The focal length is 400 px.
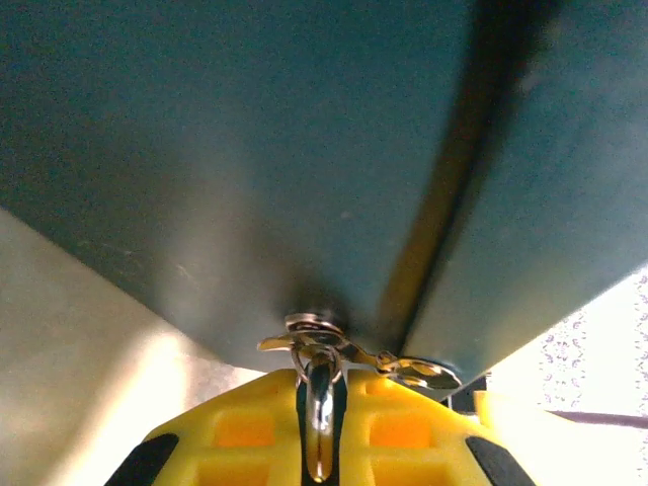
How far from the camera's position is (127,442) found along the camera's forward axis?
98 mm

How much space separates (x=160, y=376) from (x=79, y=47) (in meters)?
0.091

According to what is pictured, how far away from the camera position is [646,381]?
1.929 ft

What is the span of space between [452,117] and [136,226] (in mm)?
49

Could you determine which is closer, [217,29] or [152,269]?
[217,29]

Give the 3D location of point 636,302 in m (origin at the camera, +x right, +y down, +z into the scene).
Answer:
(0.505, 0.088, 0.623)

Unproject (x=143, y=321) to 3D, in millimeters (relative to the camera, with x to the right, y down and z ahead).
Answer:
(-43, 18, 97)

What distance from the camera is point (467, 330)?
2.73 inches

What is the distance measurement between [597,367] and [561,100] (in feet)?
2.392

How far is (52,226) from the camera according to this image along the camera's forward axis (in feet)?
0.220

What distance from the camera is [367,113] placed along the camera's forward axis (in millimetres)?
38

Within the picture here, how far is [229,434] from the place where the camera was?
0.068 metres

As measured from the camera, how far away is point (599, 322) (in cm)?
62.2

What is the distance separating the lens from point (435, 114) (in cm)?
3.7

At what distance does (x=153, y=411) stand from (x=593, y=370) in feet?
2.287

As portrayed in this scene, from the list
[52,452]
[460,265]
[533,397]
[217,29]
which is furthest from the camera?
[533,397]

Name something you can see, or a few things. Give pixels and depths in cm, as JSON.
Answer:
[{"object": "key", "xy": [321, 426], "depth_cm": 6.7}]

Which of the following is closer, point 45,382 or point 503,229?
point 503,229
